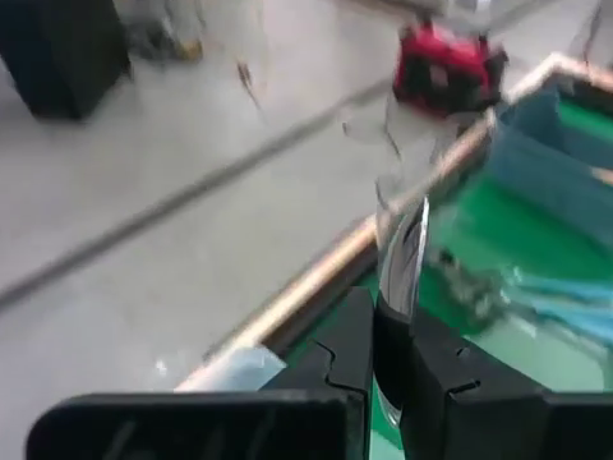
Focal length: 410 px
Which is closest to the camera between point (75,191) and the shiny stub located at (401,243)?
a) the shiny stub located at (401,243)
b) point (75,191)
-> a
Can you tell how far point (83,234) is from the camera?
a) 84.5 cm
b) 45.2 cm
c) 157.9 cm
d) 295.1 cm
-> c
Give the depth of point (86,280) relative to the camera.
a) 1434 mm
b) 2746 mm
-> a
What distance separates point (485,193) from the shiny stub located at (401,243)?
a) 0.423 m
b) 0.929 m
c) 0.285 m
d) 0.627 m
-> a
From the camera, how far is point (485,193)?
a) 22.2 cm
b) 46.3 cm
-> b
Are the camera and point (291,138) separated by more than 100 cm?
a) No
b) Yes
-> b
